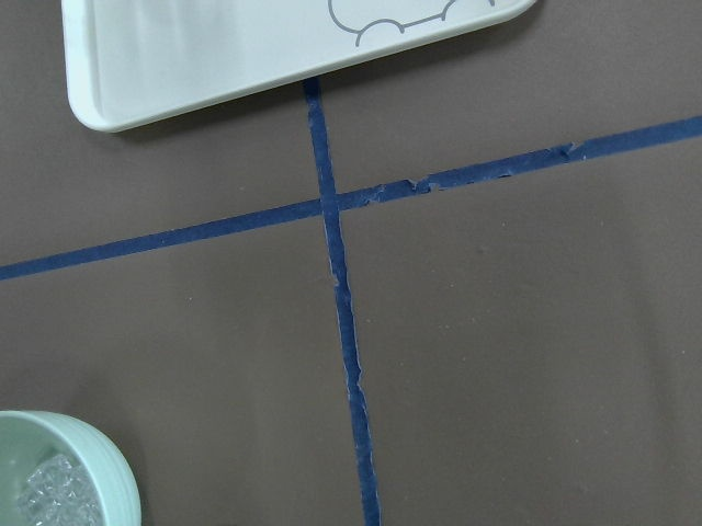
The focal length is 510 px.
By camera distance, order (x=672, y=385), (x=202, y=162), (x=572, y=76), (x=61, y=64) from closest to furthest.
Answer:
1. (x=672, y=385)
2. (x=572, y=76)
3. (x=202, y=162)
4. (x=61, y=64)

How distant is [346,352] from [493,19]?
19.7 centimetres

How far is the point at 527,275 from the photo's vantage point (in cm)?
26.3

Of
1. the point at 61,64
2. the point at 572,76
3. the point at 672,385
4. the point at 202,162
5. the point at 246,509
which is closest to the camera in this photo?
the point at 672,385

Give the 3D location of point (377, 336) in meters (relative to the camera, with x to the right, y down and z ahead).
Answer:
(0.014, 0.042, 0.283)

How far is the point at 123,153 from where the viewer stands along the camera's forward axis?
340 mm

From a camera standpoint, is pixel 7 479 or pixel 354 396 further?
pixel 7 479

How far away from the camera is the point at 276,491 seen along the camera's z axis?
0.294m

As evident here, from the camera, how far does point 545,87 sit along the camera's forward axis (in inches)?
10.49

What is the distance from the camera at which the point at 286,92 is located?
30.9cm

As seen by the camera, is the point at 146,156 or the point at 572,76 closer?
the point at 572,76

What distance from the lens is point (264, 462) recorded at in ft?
0.975

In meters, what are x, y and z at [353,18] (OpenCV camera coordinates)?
(0.001, -0.143, 0.297)

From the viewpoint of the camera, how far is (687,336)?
9.49 inches

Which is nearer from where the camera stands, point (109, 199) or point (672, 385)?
point (672, 385)

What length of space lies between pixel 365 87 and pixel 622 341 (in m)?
0.194

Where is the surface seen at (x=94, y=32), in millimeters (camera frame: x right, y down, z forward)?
(-179, -160, 352)

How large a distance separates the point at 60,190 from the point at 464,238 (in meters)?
0.279

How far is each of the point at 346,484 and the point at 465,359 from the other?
97 mm

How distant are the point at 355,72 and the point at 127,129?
6.33 inches

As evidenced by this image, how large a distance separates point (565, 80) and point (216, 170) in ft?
0.680

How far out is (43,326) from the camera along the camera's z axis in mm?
350

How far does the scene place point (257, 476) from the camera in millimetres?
298
